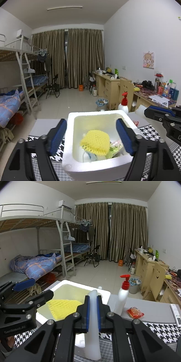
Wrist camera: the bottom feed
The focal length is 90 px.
Along the camera's viewing axis, the white pump bottle at 122,296 is 28 centimetres out.
Going straight from point 133,287 to the grey table at 148,309 covers 135 centimetres.
In this image, the depth of the grey table at 148,309 is roughly 35 centimetres.
The depth of point 133,287 is 157 centimetres.
Taking depth into account, point 57,227 and the red snack packet at 134,312 are 190 centimetres apart.
The real-world distance between point 102,328 and point 112,293 is approximately 173 centimetres.
